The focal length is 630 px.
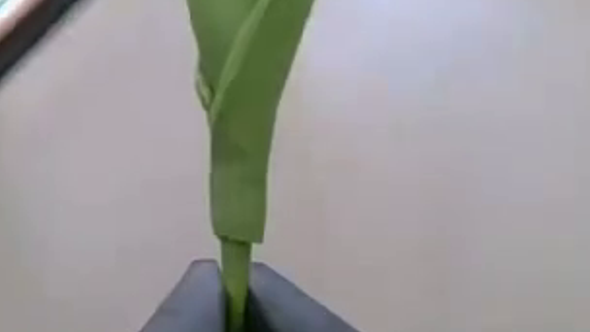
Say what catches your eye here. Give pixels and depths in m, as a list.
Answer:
- bare stem [233,263]: 0.093 m
- leaves [259,8]: 0.089 m

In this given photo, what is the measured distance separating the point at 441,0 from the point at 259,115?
26.8 cm

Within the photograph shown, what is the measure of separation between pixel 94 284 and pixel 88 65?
0.723 feet

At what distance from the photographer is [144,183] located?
355mm

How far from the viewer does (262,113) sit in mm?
92

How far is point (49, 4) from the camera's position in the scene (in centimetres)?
56.9

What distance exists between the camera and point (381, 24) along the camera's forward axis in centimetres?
34.8

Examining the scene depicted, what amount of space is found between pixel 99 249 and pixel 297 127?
0.13m

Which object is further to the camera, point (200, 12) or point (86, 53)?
point (86, 53)

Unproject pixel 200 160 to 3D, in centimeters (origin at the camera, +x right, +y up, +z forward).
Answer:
(-5.3, 0.3, 34.5)

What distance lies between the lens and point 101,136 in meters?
0.41

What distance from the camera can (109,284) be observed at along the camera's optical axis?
1.036 feet

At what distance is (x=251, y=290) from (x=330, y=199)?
0.647ft

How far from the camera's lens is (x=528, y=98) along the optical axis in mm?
275

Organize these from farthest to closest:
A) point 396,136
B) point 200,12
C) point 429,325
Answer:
point 396,136, point 429,325, point 200,12

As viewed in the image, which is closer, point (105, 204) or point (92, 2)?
point (105, 204)

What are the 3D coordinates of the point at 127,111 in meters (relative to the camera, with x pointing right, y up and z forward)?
(-0.113, 0.037, 0.413)

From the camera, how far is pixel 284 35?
90 millimetres
